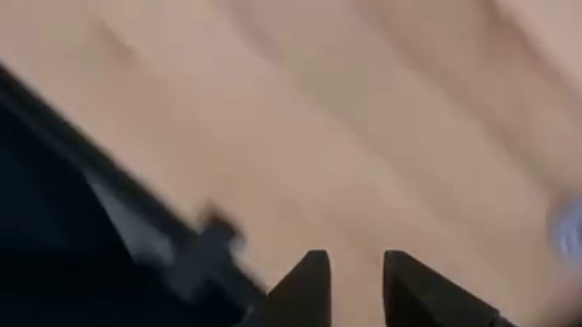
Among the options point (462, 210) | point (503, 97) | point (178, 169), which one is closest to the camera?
point (503, 97)

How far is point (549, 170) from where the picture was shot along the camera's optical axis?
0.803 feet

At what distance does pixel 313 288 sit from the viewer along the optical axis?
0.275 ft

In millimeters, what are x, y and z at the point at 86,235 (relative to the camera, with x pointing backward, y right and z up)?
(-309, -121, -43)

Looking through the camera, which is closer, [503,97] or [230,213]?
[503,97]

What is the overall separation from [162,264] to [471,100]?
0.196 m

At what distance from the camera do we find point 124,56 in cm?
26.6

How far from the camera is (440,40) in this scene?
0.235m

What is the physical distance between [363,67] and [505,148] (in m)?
0.079

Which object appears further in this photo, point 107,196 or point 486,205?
point 107,196

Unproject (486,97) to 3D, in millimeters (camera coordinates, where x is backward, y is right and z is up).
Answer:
(-239, 92, 31)

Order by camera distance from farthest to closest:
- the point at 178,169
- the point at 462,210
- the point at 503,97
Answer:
the point at 178,169 → the point at 462,210 → the point at 503,97

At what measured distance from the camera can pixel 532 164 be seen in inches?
9.67

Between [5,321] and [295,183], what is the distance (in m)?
0.219

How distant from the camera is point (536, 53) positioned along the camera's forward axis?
229mm

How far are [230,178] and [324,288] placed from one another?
0.198 meters

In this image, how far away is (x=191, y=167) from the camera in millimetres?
281

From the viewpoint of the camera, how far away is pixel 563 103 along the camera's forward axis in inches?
9.20

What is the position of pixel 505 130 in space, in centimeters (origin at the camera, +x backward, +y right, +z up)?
(-24.3, 10.3, 1.6)

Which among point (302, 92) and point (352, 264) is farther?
point (352, 264)

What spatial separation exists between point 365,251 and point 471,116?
0.300 feet

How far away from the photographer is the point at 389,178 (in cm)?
26.2

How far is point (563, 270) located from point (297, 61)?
0.578 feet
